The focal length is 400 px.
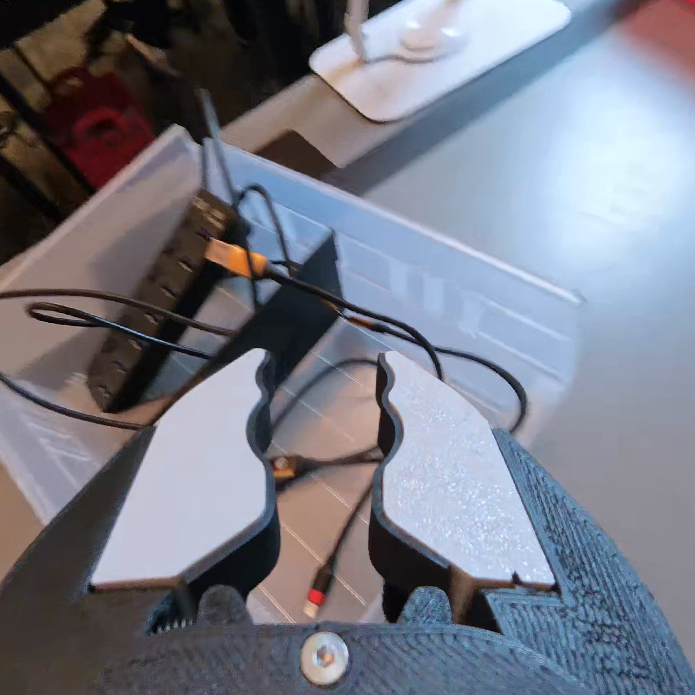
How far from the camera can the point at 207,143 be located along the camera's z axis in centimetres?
28.3

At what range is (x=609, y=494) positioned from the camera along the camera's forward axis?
0.728ft

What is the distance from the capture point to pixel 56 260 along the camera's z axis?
0.255 meters

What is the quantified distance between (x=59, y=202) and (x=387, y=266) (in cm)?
204.2

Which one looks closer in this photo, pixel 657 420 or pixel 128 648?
pixel 128 648

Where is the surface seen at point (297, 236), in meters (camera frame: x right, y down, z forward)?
(-0.035, -0.073, 0.282)

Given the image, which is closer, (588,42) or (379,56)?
(588,42)

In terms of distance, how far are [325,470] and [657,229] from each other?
0.933ft

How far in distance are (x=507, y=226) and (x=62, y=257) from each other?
1.040 ft

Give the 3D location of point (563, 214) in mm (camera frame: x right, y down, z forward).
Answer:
(162, -97, 322)

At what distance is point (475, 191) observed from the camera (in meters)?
0.350

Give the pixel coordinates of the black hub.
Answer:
(164,304)

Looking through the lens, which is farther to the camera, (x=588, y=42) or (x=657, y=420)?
(x=588, y=42)

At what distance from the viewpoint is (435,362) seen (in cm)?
25.1

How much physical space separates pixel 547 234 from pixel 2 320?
1.249 ft

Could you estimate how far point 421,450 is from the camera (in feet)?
0.283

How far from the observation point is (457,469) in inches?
3.21

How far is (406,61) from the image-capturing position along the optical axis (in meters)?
0.449

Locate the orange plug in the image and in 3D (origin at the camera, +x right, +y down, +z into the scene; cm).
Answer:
(234, 258), at (-6.3, -4.7, 22.6)
